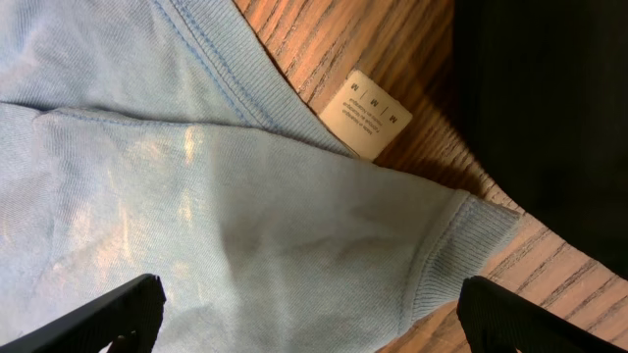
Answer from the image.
[request] Does the white label at [365, 117] stretch wider than 4 centimeters?
[reply] no
[request] how far is the white label at [365, 117] from the cloth at [183, 180] in real life
In cm, please. A rough figure will do. Answer in a sentence.
[reply] Measured point to point, the cloth at [183, 180] and the white label at [365, 117] are 8 centimeters apart.
[request] How far is the cloth at [183, 180] from where the picture was taken (cm)? A rough figure will do. Answer in a sentence.
[reply] In camera coordinates, the cloth at [183, 180] has a depth of 13 centimeters.
